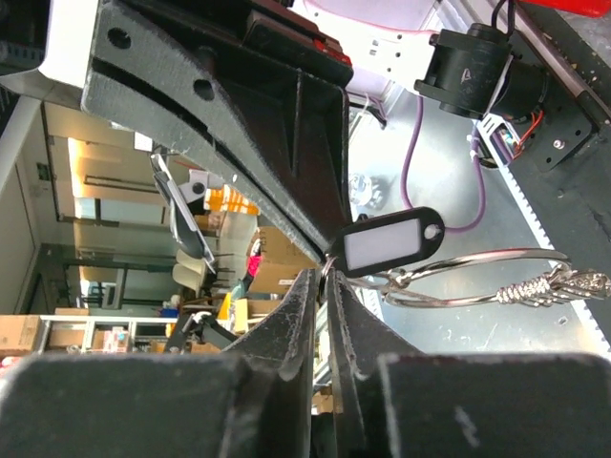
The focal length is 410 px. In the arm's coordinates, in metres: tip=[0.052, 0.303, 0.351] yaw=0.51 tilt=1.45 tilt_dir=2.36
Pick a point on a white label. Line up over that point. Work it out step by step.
White label: pixel (389, 241)
Going straight down, the gripper lands at: (392, 285)
Error right in the image ≈ 0.013 m
Error up in the image ≈ 0.012 m
Image right, in the arm's axes = (cos(yaw), sin(yaw)) = (cos(0.51), sin(0.51)) = (0.873, 0.488)
Image up, in the arm's axes = (-sin(yaw), cos(yaw)) = (-0.488, 0.873)
Move = error right × image right + error up × image up = 0.013 × (0.873, 0.488) + 0.012 × (-0.488, 0.873) = (0.005, 0.017) m
Target = tip + move = (0.052, 0.303) + (0.005, 0.017) = (0.057, 0.320) m
Distance to move = √(0.005² + 0.017²) = 0.018 m
Lined up before the move (within 0.02 m)? 0.018 < 0.02, so yes
